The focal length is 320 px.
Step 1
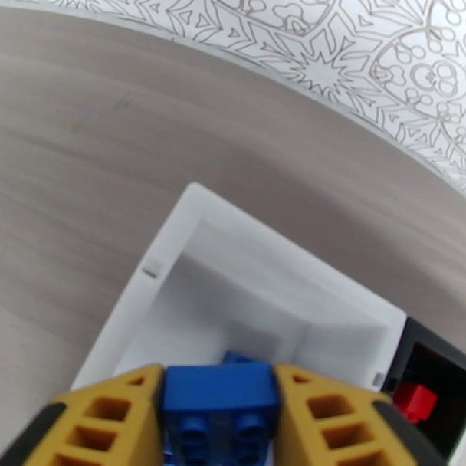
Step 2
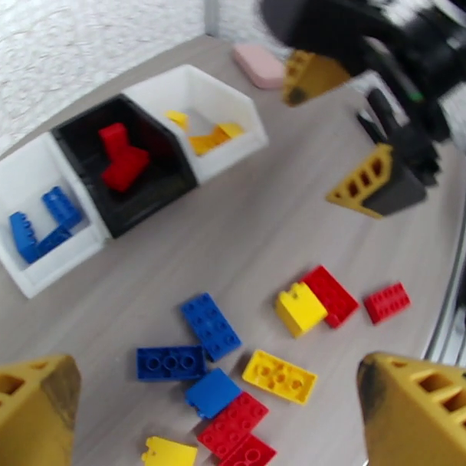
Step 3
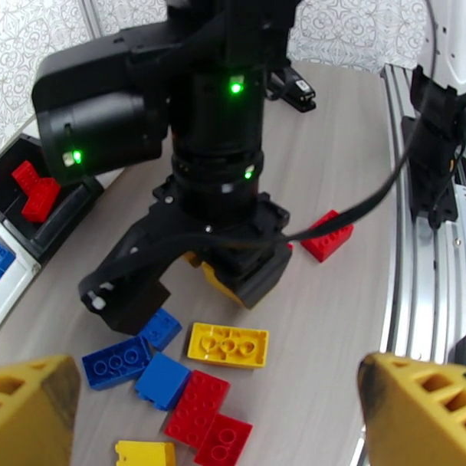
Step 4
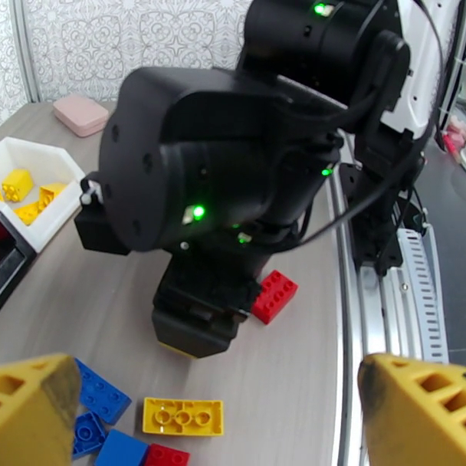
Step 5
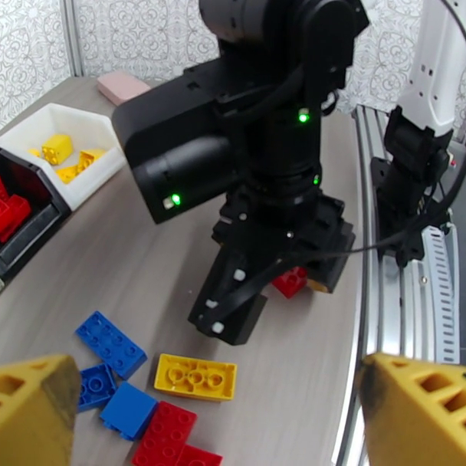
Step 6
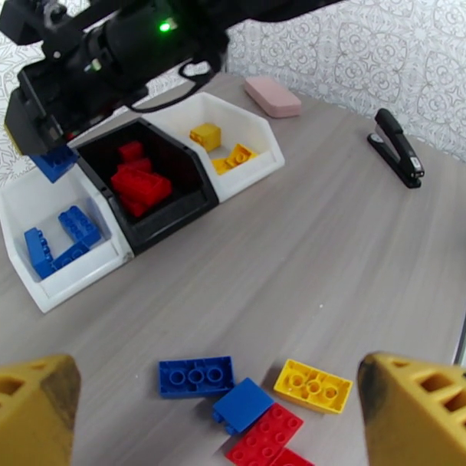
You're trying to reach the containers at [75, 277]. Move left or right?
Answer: left
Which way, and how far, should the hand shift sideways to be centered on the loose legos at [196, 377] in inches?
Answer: left: 0.6
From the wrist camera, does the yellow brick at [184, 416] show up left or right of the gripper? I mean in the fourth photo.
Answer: left
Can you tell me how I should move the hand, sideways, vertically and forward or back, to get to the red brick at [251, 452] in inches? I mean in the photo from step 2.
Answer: right: 1.3, down: 7.6 and forward: 1.8
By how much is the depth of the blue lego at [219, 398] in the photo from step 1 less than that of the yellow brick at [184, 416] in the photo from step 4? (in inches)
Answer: 6.0
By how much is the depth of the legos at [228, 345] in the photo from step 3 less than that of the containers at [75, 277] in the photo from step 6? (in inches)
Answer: 1.8
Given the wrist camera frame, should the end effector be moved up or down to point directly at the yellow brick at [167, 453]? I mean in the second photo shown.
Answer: down
